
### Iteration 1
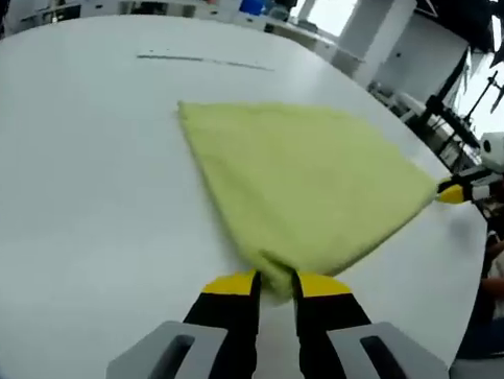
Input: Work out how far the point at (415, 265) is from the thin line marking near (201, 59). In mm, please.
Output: ~453 millimetres
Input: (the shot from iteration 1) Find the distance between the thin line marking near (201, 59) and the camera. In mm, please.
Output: It's roughly 356 millimetres from the lens.
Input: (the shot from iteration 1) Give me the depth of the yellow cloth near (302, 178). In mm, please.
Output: That's 203 millimetres.

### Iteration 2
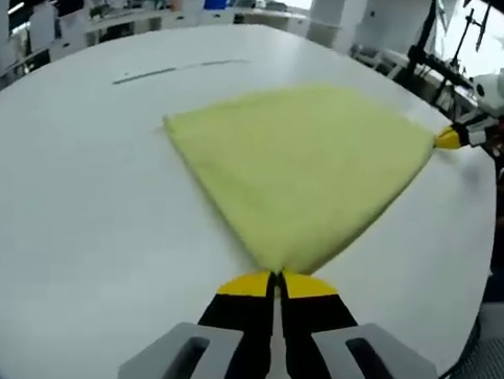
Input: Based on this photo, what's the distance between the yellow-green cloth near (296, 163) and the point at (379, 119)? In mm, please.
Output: Straight line: 211 millimetres.
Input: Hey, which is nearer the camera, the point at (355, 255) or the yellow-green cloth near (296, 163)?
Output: The point at (355, 255) is closer to the camera.
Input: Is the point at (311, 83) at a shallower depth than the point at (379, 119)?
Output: No.
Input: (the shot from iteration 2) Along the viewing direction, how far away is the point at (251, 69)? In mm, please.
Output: 389 millimetres or so.

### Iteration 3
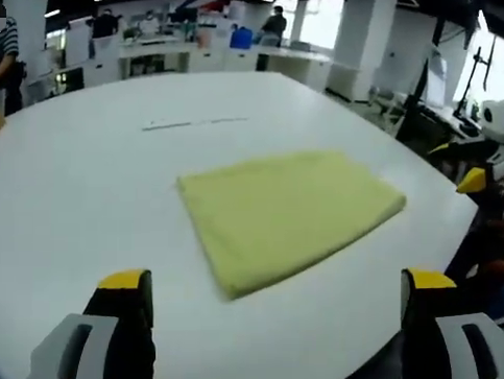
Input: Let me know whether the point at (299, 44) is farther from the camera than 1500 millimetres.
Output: Yes.
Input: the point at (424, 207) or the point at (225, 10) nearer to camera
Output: I'd say the point at (424, 207).
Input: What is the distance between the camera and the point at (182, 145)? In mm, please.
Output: Roughly 443 millimetres from the viewpoint.
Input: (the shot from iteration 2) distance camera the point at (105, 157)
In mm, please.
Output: The depth is 193 millimetres.
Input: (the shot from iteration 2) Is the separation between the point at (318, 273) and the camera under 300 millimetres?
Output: Yes.
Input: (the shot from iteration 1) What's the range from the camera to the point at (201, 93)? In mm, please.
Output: Roughly 266 millimetres from the viewpoint.
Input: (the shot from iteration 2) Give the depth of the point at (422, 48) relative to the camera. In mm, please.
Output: Estimated at 516 millimetres.
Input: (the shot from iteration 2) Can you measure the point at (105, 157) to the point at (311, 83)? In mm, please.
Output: I'd say 355 millimetres.
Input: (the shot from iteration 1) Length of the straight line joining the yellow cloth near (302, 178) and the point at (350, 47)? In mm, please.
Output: Estimated: 4434 millimetres.
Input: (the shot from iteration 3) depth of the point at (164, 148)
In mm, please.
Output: That's 427 millimetres.
